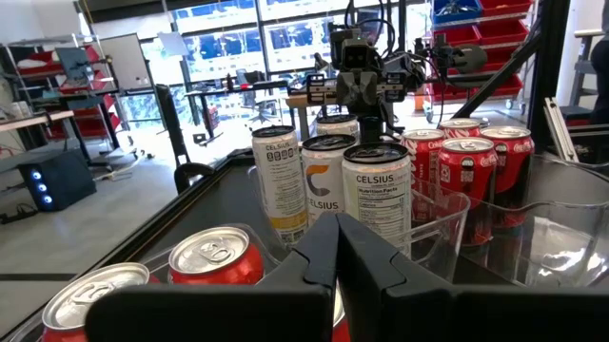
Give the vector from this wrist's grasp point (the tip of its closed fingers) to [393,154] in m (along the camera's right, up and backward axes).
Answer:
(0.071, 0.037, -0.183)

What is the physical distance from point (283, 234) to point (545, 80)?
0.66 metres

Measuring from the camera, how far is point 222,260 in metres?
0.23

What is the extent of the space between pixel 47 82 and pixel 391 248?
4.51 metres

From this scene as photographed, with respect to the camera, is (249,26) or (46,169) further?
(249,26)

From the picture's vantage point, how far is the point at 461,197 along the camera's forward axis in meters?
0.34

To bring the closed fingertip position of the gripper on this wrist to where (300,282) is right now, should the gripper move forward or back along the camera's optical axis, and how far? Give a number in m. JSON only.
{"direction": "back", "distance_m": 0.050}

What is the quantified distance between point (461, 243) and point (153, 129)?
4.59 meters

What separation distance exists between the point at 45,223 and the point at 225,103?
229.8 cm

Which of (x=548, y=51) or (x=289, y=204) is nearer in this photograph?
(x=289, y=204)

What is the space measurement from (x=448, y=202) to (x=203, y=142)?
11.865ft

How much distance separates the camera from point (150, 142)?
418.5 cm

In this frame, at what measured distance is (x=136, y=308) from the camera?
3.5 cm

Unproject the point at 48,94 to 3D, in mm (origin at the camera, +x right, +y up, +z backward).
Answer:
(-2787, 843, -3266)

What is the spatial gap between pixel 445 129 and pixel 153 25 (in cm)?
459.4

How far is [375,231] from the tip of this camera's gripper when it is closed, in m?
0.20

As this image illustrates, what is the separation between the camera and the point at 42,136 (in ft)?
11.42

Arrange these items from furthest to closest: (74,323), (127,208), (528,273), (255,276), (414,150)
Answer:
(127,208), (414,150), (528,273), (255,276), (74,323)

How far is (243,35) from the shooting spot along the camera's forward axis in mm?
4100

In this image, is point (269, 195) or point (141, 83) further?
point (141, 83)

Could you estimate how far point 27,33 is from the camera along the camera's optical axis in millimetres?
3408

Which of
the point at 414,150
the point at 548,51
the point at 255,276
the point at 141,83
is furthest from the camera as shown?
the point at 141,83

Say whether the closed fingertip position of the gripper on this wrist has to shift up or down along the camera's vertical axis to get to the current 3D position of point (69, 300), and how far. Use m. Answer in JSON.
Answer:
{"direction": "down", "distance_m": 0.061}

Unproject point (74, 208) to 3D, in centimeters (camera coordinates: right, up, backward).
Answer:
(-222.2, -34.0, -290.4)

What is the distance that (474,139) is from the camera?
1.250 feet

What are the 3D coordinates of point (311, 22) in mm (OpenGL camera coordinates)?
(51, 1948, -3959)

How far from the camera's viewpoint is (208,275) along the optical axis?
22.5cm
